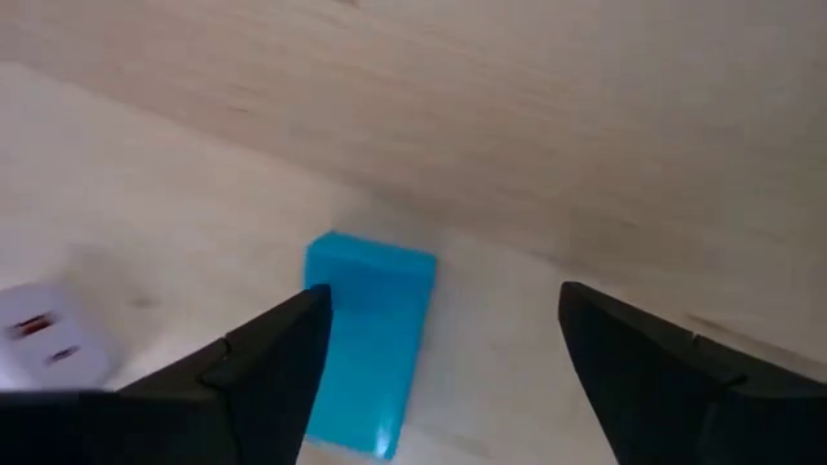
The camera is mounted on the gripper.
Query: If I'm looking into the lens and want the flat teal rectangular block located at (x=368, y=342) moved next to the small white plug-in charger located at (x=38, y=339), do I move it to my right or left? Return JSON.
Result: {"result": "right"}
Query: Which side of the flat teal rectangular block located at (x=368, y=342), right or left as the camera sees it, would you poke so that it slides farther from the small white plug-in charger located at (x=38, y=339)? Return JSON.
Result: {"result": "left"}
